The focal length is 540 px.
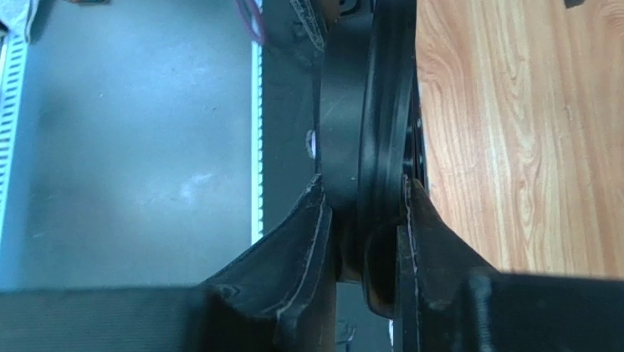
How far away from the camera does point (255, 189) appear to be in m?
0.515

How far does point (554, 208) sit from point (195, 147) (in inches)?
13.55

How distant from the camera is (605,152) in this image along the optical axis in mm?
385

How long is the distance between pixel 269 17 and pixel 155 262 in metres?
0.268

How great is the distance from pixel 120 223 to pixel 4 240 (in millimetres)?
171

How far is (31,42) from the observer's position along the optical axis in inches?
27.91

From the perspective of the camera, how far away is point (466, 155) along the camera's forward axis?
0.434m

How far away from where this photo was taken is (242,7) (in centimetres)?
56.2

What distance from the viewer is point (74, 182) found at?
626 mm

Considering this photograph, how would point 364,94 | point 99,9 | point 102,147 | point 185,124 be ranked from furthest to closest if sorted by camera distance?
point 99,9 → point 102,147 → point 185,124 → point 364,94

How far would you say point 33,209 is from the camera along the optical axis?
645mm

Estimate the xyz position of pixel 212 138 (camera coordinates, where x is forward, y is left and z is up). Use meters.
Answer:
(0.550, 0.098, 0.038)

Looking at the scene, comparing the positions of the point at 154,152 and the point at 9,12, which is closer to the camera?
the point at 154,152

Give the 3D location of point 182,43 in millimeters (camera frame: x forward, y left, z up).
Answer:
(594, 140, 145)

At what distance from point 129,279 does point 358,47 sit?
503mm

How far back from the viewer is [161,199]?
564mm

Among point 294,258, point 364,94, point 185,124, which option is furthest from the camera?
point 185,124

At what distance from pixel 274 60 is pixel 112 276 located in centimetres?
27.2

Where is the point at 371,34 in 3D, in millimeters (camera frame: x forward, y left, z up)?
(116, -13, 31)

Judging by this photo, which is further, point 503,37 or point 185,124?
point 185,124

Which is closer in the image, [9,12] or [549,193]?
[549,193]

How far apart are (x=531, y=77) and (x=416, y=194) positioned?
0.342 meters

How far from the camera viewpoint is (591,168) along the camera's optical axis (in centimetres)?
38.8
